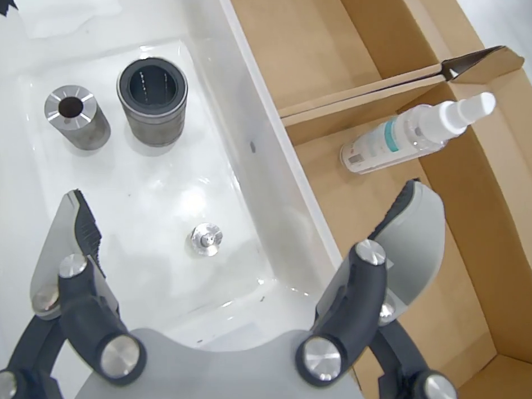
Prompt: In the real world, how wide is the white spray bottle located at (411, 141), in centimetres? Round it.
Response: 4 centimetres

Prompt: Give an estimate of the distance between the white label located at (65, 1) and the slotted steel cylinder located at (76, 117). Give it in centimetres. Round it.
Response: 9 centimetres

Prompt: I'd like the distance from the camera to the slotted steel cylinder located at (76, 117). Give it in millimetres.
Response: 202 millimetres

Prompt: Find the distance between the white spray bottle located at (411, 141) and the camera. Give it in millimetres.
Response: 206 millimetres

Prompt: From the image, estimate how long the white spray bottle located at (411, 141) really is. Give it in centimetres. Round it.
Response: 14 centimetres

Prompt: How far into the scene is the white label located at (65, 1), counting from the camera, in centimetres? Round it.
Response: 20 centimetres

